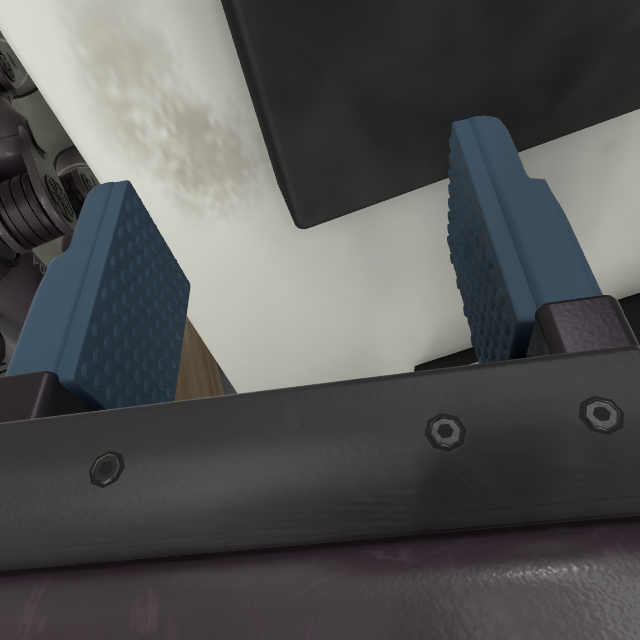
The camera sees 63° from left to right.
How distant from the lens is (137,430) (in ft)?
0.231

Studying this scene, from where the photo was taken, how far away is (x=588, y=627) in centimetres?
4.9

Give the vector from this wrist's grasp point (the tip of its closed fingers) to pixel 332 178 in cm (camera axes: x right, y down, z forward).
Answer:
(1.0, -4.1, 11.9)

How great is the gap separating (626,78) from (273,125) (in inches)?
6.97

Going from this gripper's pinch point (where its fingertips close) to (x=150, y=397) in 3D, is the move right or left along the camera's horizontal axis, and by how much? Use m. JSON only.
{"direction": "left", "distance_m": 0.032}

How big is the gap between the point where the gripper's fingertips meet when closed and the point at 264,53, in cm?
10.0

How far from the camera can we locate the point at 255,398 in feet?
0.230

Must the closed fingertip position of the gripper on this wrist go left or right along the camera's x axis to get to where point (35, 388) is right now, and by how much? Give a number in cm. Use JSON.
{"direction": "left", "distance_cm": 4.1}

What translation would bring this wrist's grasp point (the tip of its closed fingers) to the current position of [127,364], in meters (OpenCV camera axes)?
(-0.034, 0.035, -0.024)

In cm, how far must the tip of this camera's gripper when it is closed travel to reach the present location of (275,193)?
16.6

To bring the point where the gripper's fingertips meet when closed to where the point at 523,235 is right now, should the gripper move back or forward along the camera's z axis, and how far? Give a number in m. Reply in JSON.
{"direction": "back", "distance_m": 0.042}

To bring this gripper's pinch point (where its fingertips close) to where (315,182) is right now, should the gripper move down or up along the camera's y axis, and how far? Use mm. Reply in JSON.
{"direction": "up", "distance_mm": 39}

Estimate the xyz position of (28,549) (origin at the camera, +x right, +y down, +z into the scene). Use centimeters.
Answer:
(-3.5, 2.8, 6.3)

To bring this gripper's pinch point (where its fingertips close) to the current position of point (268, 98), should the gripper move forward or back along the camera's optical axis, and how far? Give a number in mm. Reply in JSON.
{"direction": "forward", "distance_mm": 79}

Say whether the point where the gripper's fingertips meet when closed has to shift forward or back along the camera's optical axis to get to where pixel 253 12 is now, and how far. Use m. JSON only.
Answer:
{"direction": "forward", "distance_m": 0.054}

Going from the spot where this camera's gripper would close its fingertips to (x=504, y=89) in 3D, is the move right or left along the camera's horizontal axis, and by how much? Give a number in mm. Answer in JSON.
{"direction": "right", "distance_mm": 88}

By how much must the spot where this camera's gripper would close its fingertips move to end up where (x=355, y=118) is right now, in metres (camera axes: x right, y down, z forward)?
(0.020, -0.061, 0.098)

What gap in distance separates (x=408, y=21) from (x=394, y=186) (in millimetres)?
78

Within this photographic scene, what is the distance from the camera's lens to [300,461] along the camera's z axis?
6.4 centimetres

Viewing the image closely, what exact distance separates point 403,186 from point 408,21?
0.259ft
